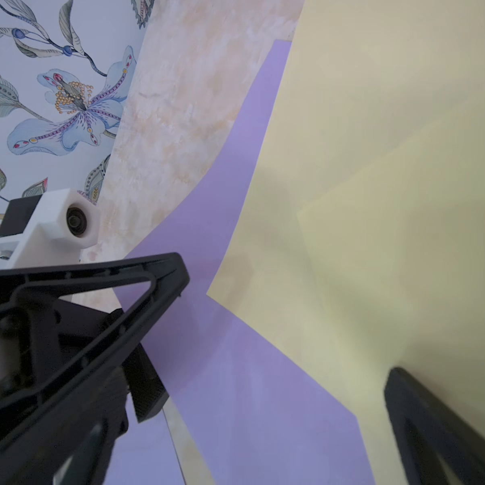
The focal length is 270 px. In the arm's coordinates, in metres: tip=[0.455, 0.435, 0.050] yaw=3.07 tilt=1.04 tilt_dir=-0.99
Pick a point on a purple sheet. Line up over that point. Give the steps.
Purple sheet: pixel (270, 428)
Spot straight below the gripper: (314, 376)
Error right in the picture ≈ -0.027 m
Error up in the picture ≈ -0.025 m
Picture right, in the arm's axes = (cos(yaw), sin(yaw)) = (cos(3.07), sin(3.07)) = (-0.997, 0.072)
Picture up, in the arm's axes = (-sin(yaw), cos(yaw)) = (-0.072, -0.997)
Move = error right * picture right + error up * picture up = -0.027 * (-0.997, 0.072) + (-0.025) * (-0.072, -0.997) = (0.029, 0.023) m
Goal = tip + move = (0.455, 0.435) + (0.029, 0.023) = (0.484, 0.458) m
Distance to move = sqrt(0.029^2 + 0.023^2) = 0.037 m
Already lined up (within 0.02 m)? 0.037 >= 0.02, so no
